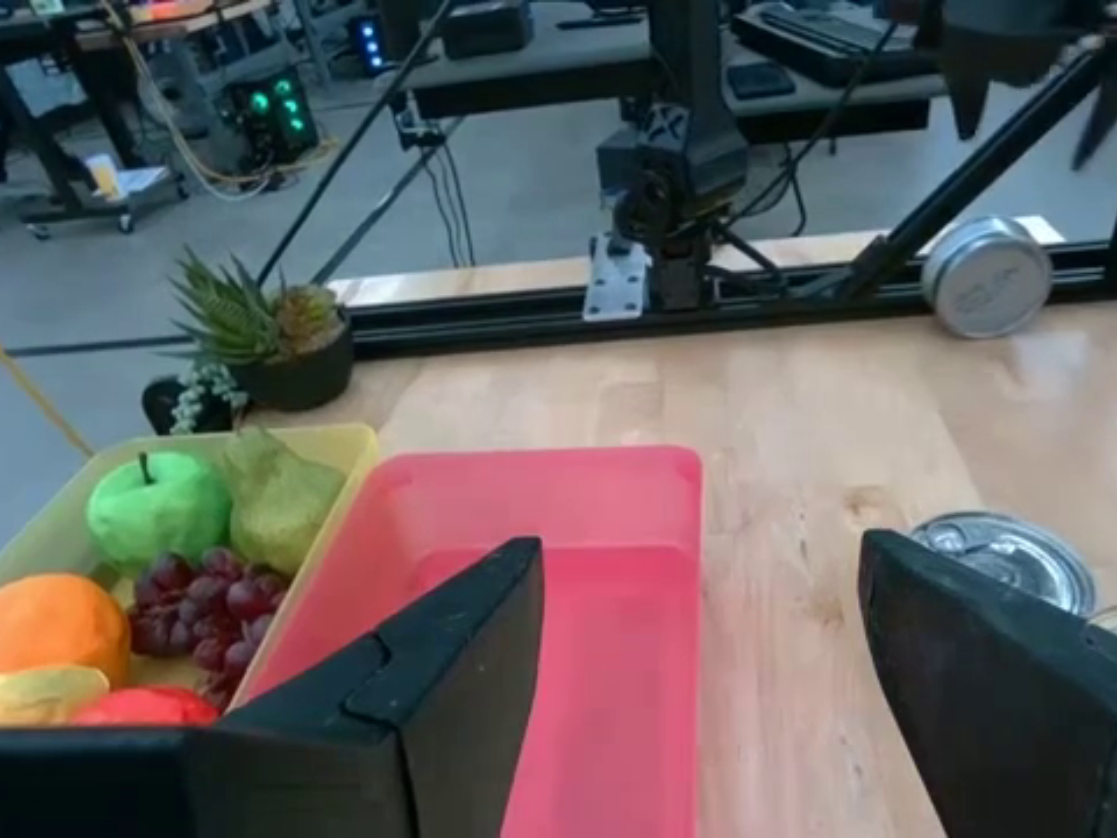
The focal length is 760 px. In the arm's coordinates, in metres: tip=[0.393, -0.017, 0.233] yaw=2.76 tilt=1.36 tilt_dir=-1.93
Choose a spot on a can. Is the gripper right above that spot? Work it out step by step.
Can: at (1001, 545)
Where the gripper would land: below the image
Gap right in the image ~ 0.151 m
Gap up in the image ~ 0.194 m
Image right, in the arm's axes = (cos(yaw), sin(yaw)) = (cos(2.76), sin(2.76)) = (-0.928, 0.372)
Image up, in the arm's axes = (-sin(yaw), cos(yaw)) = (-0.372, -0.928)
Move = gap right * image right + gap up * image up = 0.151 * (-0.928, 0.372) + 0.194 * (-0.372, -0.928) = (-0.212, -0.124) m
Target = tip + move = (0.393, -0.017) + (-0.212, -0.124) = (0.181, -0.141) m
Distance to move = sqrt((-0.212)**2 + (-0.124)**2) = 0.246 m
Lined up (within 0.02 m)? 0.246 >= 0.02, so no
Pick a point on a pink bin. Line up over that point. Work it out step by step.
Pink bin: at (608, 501)
Where the gripper would land: below the image
Gap right in the image ~ -0.043 m
Gap up in the image ~ 0.264 m
Image right, in the arm's axes = (cos(yaw), sin(yaw)) = (cos(2.76), sin(2.76)) = (-0.928, 0.372)
Image up, in the arm's axes = (-sin(yaw), cos(yaw)) = (-0.372, -0.928)
Move = gap right * image right + gap up * image up = -0.043 * (-0.928, 0.372) + 0.264 * (-0.372, -0.928) = (-0.058, -0.261) m
Target = tip + move = (0.393, -0.017) + (-0.058, -0.261) = (0.335, -0.278) m
Distance to move = sqrt((-0.058)**2 + (-0.261)**2) = 0.267 m
Lined up already (within 0.02 m)? 0.267 >= 0.02, so no
